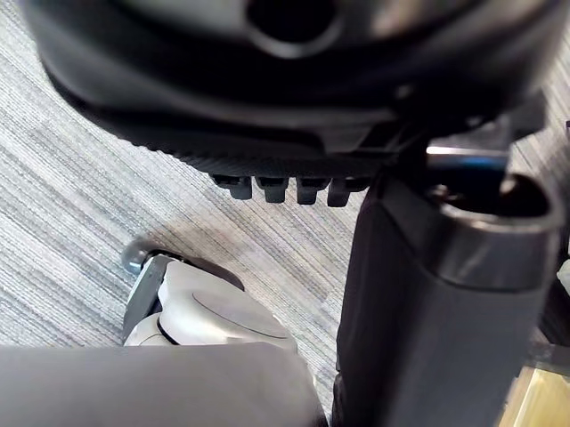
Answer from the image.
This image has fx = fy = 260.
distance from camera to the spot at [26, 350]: 8.6 cm
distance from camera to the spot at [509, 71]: 3.8 cm
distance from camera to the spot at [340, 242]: 51.8 cm
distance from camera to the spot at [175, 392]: 8.0 cm
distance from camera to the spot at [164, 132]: 5.4 cm
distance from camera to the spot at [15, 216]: 36.3 cm
